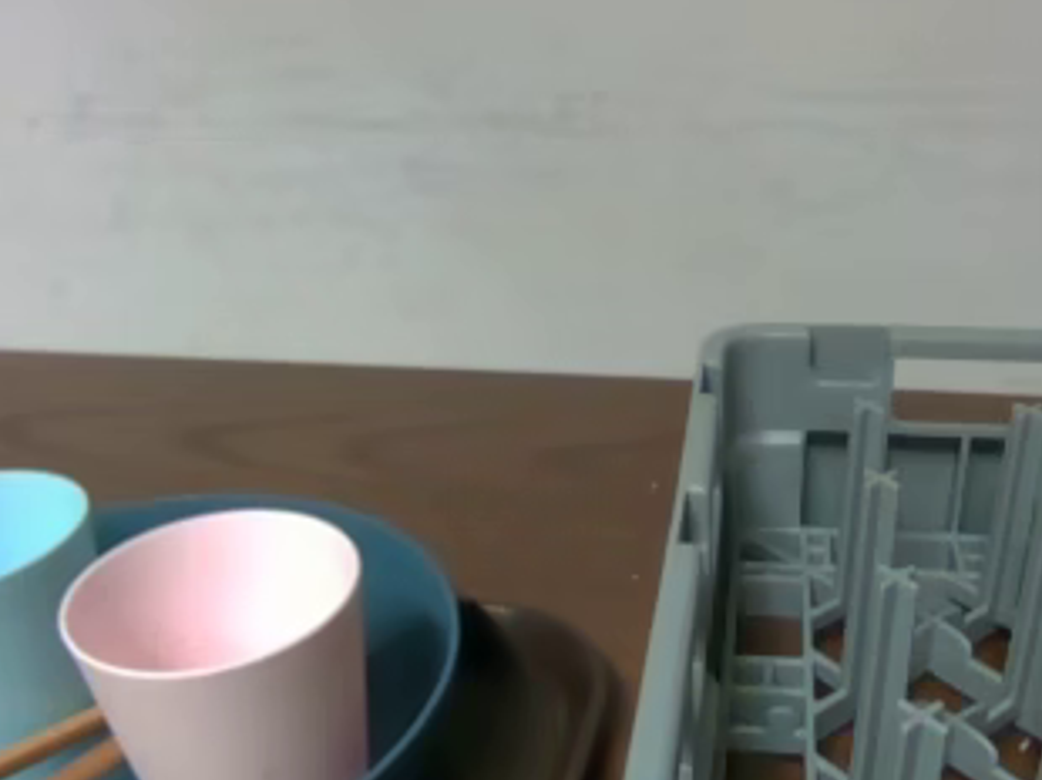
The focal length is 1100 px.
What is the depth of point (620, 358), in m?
0.611
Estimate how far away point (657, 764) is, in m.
0.207
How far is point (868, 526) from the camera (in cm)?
32.5
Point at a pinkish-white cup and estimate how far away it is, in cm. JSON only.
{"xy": [210, 620], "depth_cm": 31.5}
